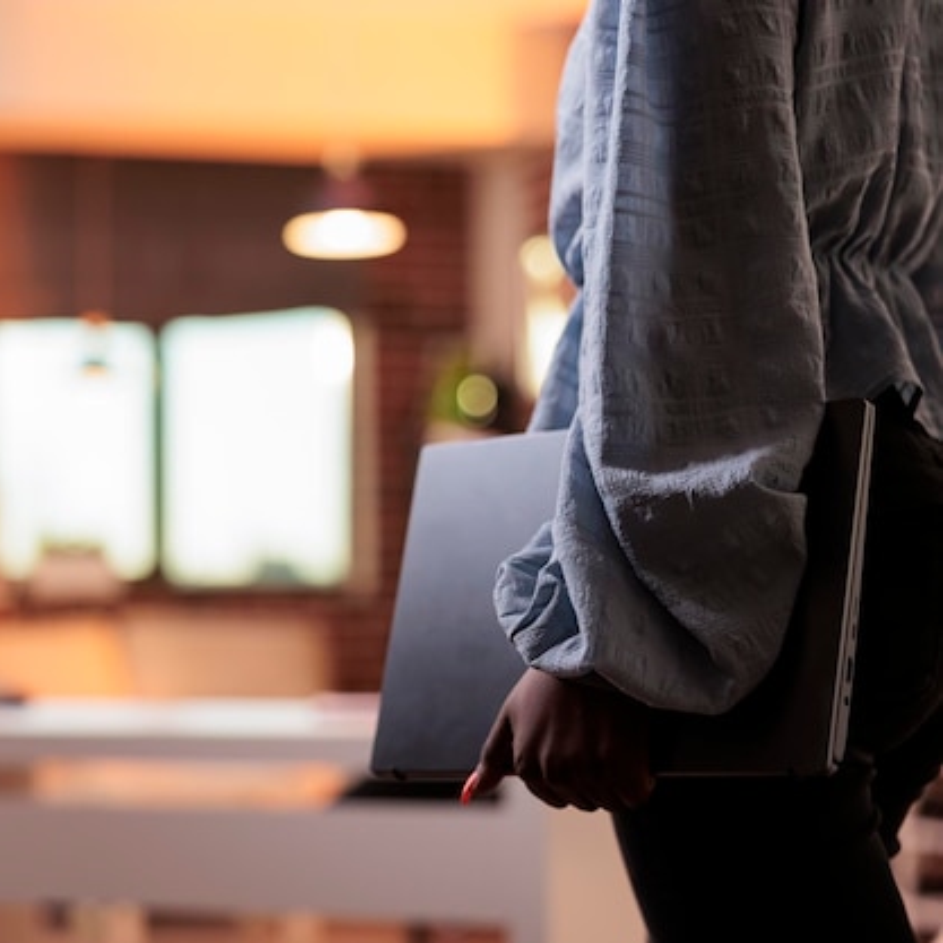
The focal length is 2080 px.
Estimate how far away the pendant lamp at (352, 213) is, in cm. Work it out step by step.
Opposite edges: (281, 229), (406, 230)
Actual span ≈ 35.4 cm
Apparent span = √((406 − 281)² + (230 − 229)²) = 125 px
Depth = focal length × actual span ÷ apparent span = 2080 × 35.4 ÷ 125 = 589.1 cm
